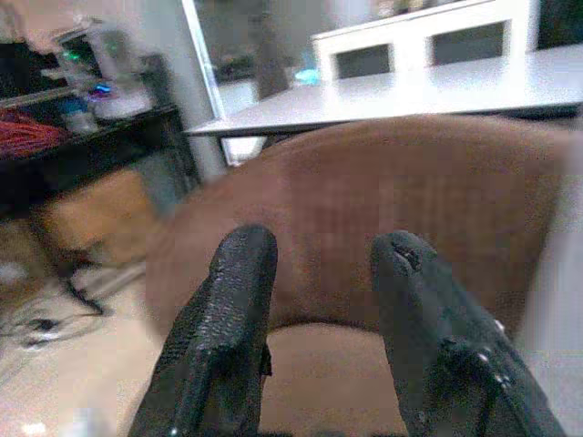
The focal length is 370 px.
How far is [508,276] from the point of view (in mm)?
518

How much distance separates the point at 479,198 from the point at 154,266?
573 millimetres

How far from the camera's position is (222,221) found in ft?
2.322

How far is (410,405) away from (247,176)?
0.694 metres

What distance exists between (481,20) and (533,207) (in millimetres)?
874

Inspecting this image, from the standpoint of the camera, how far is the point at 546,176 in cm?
49.9

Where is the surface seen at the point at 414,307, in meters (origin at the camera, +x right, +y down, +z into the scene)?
(0.023, 0.017, 0.070)

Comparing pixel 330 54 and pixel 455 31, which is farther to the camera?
pixel 330 54

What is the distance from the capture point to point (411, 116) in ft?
2.269

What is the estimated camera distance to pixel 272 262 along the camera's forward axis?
8.7 cm

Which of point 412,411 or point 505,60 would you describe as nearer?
point 412,411

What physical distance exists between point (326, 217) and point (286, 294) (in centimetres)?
17.8

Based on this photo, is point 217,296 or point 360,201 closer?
point 217,296

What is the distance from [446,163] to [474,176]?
0.048 metres

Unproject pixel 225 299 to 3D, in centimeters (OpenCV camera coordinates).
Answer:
(-1.3, 1.5, 6.7)

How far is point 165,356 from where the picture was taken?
0.206 ft

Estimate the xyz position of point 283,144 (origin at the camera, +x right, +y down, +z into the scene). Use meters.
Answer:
(-0.022, -0.157, 0.781)

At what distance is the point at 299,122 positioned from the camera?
880 millimetres

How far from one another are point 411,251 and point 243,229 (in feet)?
0.132

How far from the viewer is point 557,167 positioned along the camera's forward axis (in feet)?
1.625

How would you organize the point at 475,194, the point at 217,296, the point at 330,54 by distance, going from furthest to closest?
the point at 330,54
the point at 475,194
the point at 217,296

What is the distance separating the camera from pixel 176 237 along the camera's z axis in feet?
2.289

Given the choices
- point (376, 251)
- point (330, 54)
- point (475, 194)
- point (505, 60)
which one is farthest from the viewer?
point (330, 54)
